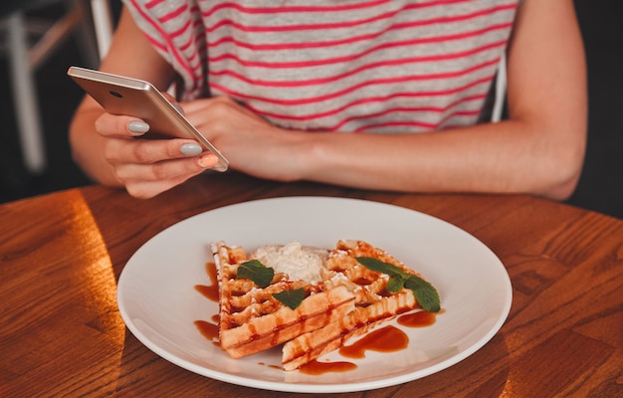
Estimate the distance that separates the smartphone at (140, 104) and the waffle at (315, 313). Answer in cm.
Close to 20.2 cm.
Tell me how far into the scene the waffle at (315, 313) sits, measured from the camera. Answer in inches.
Roughly 30.3 in.
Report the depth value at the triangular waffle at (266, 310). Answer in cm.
The camera is 79.4 cm from the triangular waffle at (266, 310).
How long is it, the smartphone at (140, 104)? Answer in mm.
134 mm end to end.
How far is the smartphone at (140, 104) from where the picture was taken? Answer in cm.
Looks like 82.1 cm.
